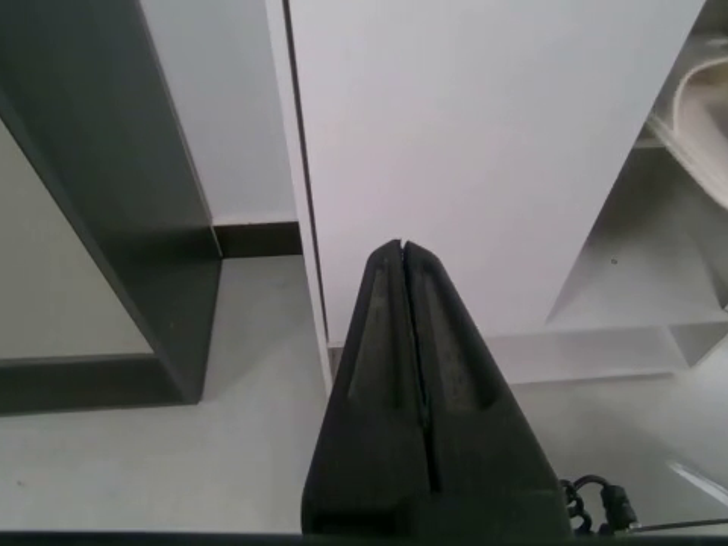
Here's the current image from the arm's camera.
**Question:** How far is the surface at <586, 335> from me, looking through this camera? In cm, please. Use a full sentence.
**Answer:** The camera sees the surface at <586, 335> at a depth of 75.6cm.

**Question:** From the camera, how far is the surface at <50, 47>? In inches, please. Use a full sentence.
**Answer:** In this image, the depth of the surface at <50, 47> is roughly 15.3in.

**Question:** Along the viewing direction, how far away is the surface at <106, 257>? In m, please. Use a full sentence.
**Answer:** From where the picture was taken, the surface at <106, 257> is about 0.462m away.

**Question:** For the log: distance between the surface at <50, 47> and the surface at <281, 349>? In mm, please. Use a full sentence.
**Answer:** Going straight from the surface at <50, 47> to the surface at <281, 349> covers 499mm.

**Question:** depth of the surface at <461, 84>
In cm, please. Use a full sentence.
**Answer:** From the viewpoint of this photo, the surface at <461, 84> is 35.1cm away.

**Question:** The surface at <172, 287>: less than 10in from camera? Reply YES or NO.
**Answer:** NO

